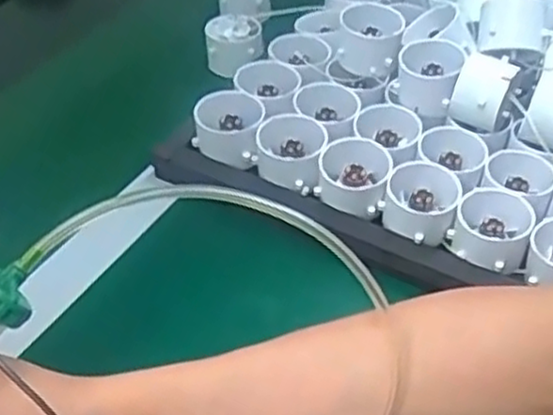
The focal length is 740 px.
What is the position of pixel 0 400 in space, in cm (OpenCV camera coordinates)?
(-12.1, 8.6, 33.5)

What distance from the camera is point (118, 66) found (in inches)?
66.20

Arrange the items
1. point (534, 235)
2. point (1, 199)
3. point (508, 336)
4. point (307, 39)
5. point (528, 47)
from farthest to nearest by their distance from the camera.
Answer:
point (1, 199)
point (307, 39)
point (528, 47)
point (534, 235)
point (508, 336)

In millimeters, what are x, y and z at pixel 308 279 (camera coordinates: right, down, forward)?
(20, 45, 455)

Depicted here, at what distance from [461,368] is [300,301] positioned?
0.137 metres

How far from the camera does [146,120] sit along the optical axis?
1752 millimetres

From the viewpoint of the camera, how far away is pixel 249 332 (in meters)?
0.482

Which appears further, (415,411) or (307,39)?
(307,39)

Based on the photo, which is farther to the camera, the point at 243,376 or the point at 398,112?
the point at 398,112

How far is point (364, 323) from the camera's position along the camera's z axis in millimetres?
377

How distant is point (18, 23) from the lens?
1.587 meters

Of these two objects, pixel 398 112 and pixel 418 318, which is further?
pixel 398 112

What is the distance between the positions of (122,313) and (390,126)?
0.762 ft

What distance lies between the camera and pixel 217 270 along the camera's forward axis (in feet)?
1.525

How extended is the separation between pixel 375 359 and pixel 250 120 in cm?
24.4

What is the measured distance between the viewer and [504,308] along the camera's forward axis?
357mm

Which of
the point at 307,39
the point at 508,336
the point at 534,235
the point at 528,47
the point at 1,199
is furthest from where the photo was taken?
the point at 1,199

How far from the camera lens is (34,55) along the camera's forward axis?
163.1 cm

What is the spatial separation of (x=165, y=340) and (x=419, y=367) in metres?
0.192

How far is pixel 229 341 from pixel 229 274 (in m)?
0.050

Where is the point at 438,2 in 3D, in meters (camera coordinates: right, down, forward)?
(0.127, -0.157, 0.583)

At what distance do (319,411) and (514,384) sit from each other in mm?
98

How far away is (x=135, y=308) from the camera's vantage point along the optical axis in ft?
1.570
